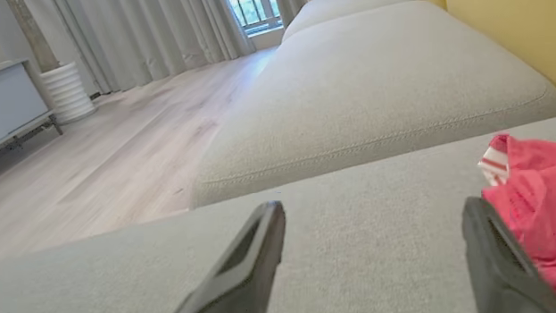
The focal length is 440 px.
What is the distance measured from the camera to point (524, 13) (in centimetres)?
68.2

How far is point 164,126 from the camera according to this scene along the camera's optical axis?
242.4 cm

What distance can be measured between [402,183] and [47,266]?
340mm

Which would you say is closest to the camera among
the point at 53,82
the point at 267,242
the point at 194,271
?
the point at 267,242

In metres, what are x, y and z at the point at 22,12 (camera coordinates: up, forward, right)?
(0.923, 3.207, -1.614)

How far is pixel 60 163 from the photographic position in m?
2.441

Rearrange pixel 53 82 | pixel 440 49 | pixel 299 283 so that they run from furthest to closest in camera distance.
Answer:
1. pixel 53 82
2. pixel 440 49
3. pixel 299 283

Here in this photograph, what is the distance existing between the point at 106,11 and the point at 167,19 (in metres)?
0.470

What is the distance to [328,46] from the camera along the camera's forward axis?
103.5 centimetres

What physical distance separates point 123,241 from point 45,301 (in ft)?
0.281

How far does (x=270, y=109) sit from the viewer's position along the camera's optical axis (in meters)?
0.731

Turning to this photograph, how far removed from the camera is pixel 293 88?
78.6 centimetres

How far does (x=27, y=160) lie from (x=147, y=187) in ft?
4.451

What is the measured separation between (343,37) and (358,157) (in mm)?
606

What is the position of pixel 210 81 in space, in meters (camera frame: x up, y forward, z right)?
(0.503, 3.169, -0.443)

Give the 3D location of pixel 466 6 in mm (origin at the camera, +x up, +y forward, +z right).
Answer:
(403, 1122, 499)

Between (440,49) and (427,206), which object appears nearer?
(427,206)

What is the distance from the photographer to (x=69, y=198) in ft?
6.189

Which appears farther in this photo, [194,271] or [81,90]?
[81,90]

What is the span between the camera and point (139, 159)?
6.740 ft

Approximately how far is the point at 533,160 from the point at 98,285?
1.105 ft

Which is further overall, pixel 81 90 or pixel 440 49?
pixel 81 90

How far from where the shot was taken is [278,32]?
3.720 m
